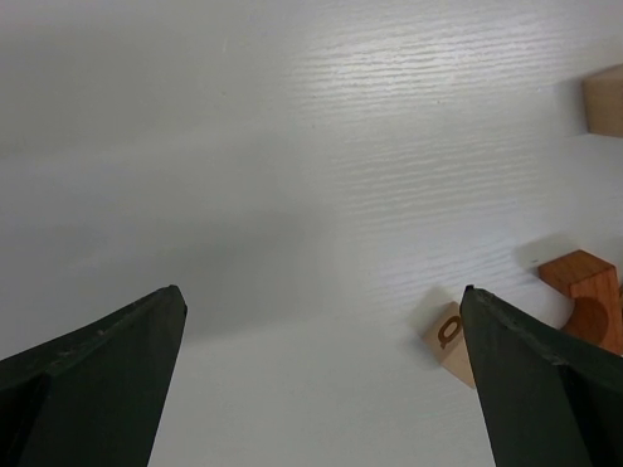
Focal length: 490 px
Suppose something hits the tan cube at x=444, y=337 on the side next to the reddish-brown arch block at x=584, y=277. Does the tan cube at x=444, y=337 move right or left in the image?
left

If a card slides sideways across the lens and the reddish-brown arch block at x=584, y=277 is still visible after the tan cube at x=444, y=337 is hidden, which side did the card come from, left or right?
left

